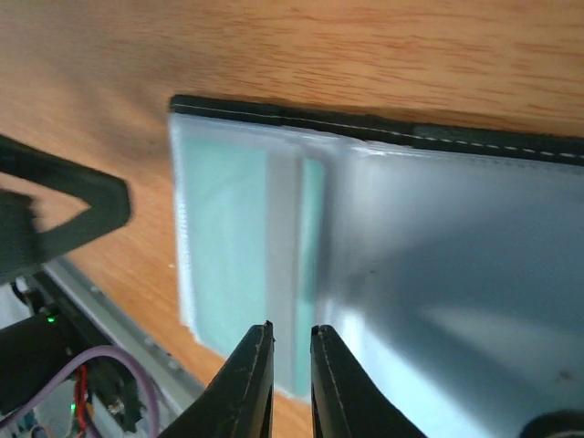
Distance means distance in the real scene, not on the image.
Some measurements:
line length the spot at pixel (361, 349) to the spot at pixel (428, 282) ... 3.3 centimetres
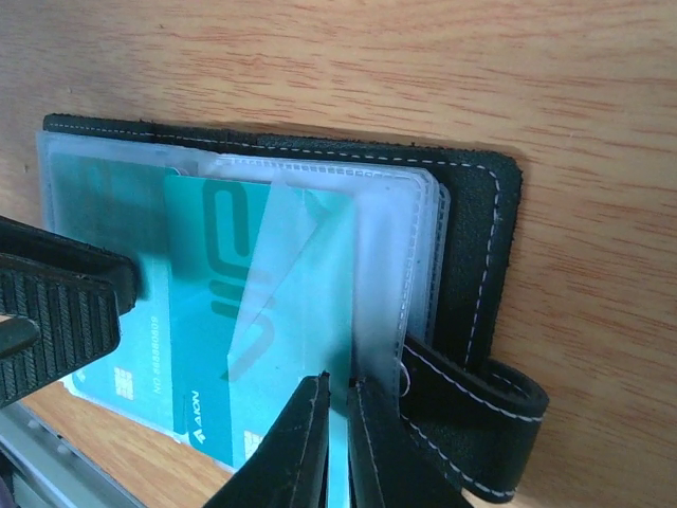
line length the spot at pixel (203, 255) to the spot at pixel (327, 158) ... 4.2 centimetres
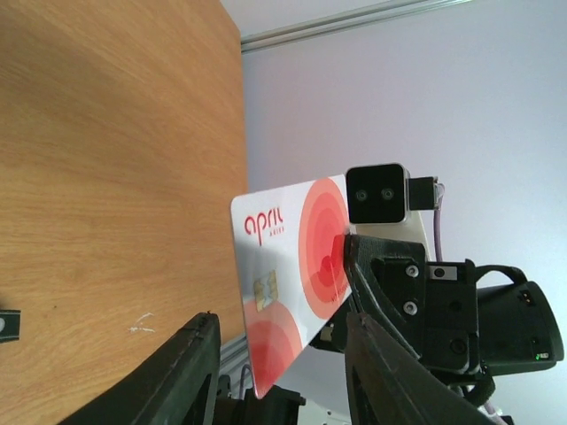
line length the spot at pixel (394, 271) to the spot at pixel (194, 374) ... 15.7 centimetres
